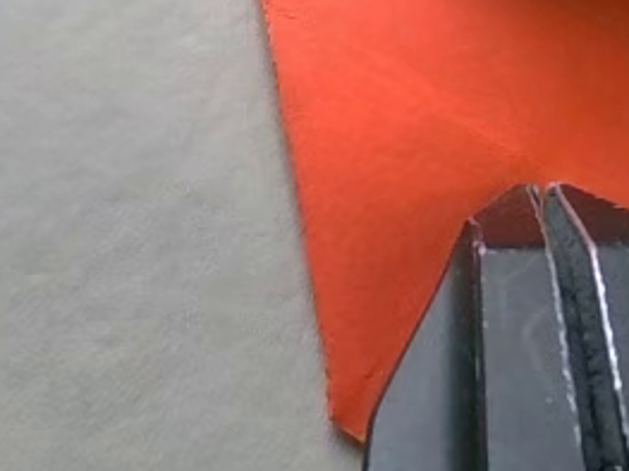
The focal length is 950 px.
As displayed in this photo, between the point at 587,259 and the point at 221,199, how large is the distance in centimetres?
4.4

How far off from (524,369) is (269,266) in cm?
4.2

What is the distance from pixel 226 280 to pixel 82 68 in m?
0.030

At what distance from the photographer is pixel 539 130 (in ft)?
0.349

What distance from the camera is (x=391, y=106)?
107mm

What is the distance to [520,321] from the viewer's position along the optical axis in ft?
0.224

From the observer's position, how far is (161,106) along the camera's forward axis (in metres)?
0.108

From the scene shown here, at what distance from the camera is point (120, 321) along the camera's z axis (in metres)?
0.100

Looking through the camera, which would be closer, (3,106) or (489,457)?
(489,457)

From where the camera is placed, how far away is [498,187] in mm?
103

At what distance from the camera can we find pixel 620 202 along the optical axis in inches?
4.00

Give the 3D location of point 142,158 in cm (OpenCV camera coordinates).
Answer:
(-1.8, -0.8, 10.6)

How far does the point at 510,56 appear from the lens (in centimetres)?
11.0

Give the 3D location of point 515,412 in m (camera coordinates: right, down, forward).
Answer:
(0.013, 0.012, 0.062)

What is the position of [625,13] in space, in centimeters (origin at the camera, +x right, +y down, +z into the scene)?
(3.9, -2.8, 11.3)

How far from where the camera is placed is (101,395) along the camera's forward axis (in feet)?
0.322

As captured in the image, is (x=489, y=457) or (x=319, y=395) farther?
(x=319, y=395)

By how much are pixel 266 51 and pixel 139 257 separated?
2.7 centimetres

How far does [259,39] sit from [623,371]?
0.063 metres

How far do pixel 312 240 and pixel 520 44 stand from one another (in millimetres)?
35

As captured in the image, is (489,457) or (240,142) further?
(240,142)
